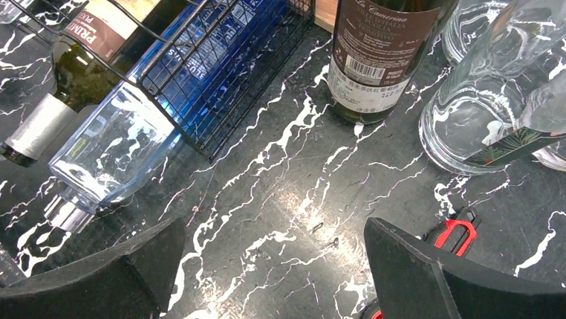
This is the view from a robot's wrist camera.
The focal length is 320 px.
> Which direction, left or right from the camera's perspective, does the wine bottle at (385, 29) travel if someone pushes it directly away from the cap at (66, 217)?
right
> Were the wine bottle at (385, 29) dragged directly toward the gripper, would it drift left or right in this view?
left
